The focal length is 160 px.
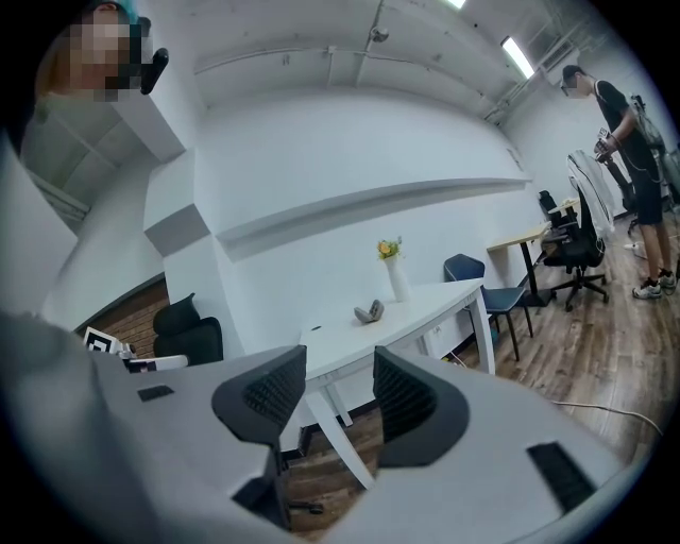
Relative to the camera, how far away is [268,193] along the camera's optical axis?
0.926 m

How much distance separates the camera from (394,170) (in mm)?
1132

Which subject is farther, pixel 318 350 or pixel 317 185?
pixel 317 185

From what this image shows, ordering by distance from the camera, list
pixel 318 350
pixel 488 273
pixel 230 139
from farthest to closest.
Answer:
pixel 488 273
pixel 230 139
pixel 318 350

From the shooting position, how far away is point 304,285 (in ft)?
3.390

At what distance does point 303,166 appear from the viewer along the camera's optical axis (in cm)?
100.1

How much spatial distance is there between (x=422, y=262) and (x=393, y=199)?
59.3 centimetres

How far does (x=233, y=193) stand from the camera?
0.885 metres

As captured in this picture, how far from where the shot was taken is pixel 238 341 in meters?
0.732

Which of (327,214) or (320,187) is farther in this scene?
(327,214)

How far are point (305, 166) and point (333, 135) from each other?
436 mm

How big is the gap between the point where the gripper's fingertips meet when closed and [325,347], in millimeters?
514

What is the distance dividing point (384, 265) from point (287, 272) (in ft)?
2.244

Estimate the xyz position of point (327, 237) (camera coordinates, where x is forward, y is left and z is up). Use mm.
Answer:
(1117, 85, 226)

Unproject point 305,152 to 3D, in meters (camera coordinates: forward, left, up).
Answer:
(1.026, 0.255, 0.870)

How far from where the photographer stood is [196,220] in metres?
0.722

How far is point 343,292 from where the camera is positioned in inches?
42.02

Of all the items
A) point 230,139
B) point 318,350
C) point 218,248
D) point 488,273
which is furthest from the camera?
point 488,273

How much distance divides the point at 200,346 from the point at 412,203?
1.793 meters

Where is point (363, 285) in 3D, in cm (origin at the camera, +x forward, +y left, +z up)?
(110.0, -16.7, -11.0)

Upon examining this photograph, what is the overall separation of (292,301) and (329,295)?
24.5 cm

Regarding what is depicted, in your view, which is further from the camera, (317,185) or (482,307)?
(317,185)

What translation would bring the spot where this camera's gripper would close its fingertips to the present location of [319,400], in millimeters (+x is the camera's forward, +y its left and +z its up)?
(319, 58, -362)

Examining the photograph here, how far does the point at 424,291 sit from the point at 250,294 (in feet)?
3.437

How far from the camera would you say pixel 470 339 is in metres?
1.208

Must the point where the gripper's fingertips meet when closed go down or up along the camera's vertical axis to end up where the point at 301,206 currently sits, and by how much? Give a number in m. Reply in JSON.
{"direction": "up", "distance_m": 0.451}

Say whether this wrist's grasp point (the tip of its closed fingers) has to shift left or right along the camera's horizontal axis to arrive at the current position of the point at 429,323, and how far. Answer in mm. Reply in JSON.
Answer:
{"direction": "right", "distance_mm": 321}
